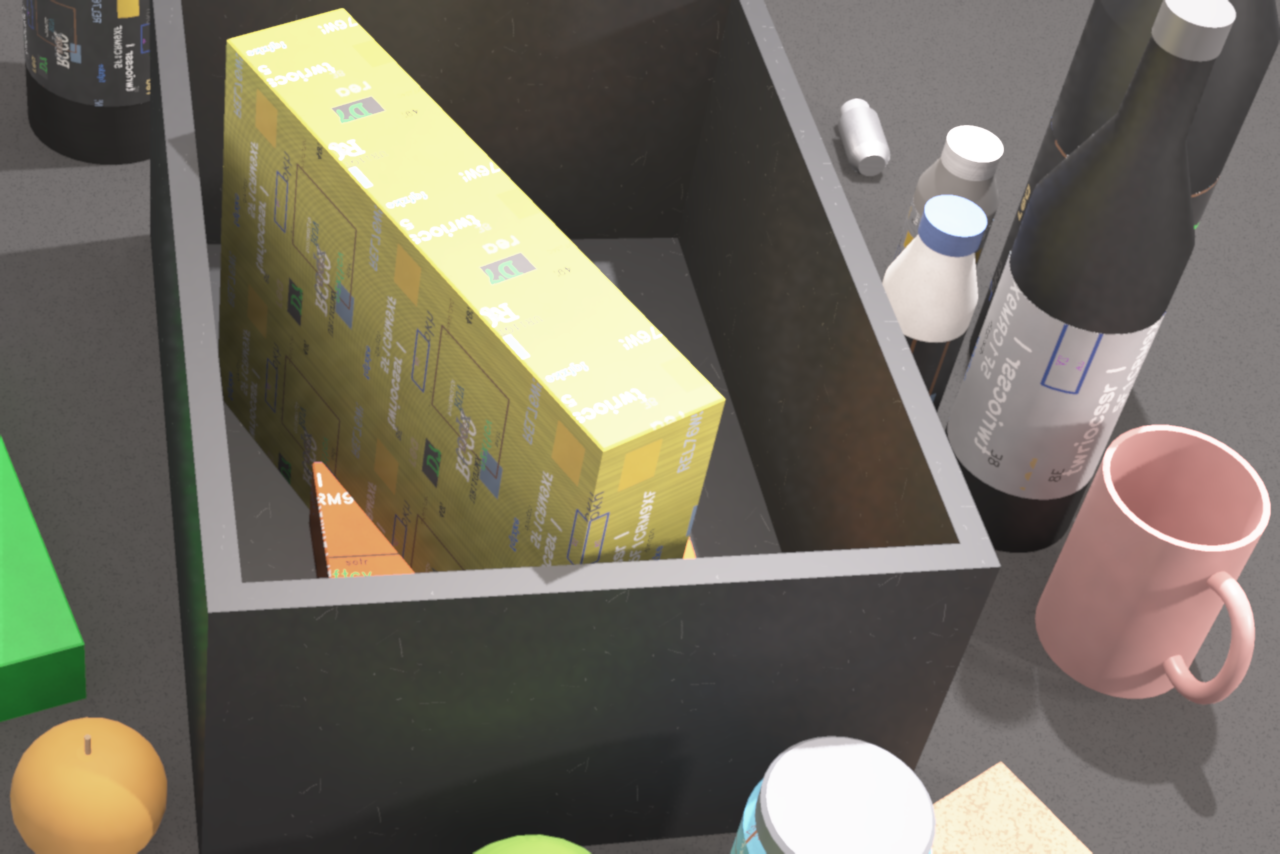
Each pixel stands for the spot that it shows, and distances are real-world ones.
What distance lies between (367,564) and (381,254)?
0.499 ft

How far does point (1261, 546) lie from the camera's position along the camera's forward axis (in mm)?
1100

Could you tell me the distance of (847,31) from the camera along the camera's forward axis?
137.4 cm

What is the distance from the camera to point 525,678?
81.2 cm

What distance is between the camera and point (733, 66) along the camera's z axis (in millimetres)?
1085

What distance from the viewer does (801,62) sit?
1341mm

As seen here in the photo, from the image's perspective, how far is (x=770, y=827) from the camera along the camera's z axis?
0.797 meters

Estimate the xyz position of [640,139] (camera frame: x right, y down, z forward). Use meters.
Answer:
(0.000, -0.153, 1.138)

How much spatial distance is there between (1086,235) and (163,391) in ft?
1.460

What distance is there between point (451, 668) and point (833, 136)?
1.940 ft

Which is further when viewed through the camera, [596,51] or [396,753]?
[596,51]

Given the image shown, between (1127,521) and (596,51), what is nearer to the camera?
(1127,521)

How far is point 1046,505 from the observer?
3.429ft

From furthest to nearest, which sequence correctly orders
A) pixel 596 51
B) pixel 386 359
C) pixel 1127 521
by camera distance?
pixel 596 51 → pixel 1127 521 → pixel 386 359

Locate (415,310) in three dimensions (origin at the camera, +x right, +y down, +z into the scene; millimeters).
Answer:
(-89, -46, 851)

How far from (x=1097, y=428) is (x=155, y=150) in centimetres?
47.0

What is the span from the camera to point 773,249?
103.4 cm
